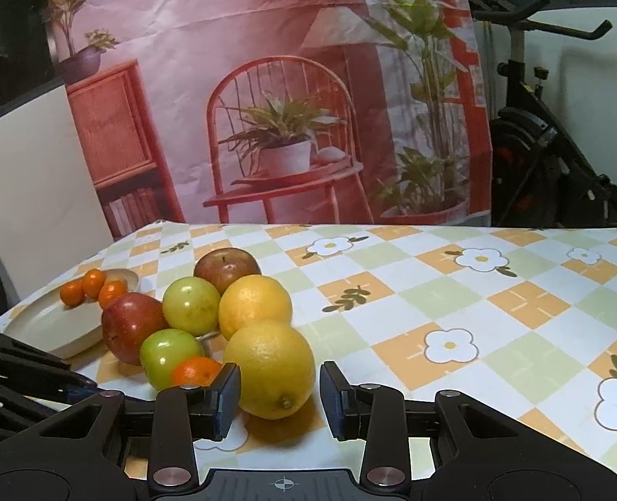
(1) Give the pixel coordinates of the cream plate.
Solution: [53, 325]
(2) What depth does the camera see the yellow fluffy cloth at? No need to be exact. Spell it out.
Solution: no yellow fluffy cloth in view
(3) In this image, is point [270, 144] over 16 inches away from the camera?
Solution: yes
